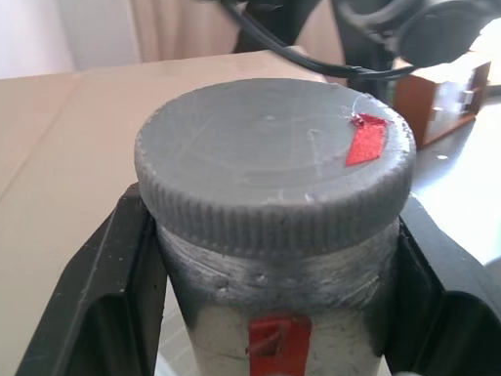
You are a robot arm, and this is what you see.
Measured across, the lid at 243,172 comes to four centimetres.
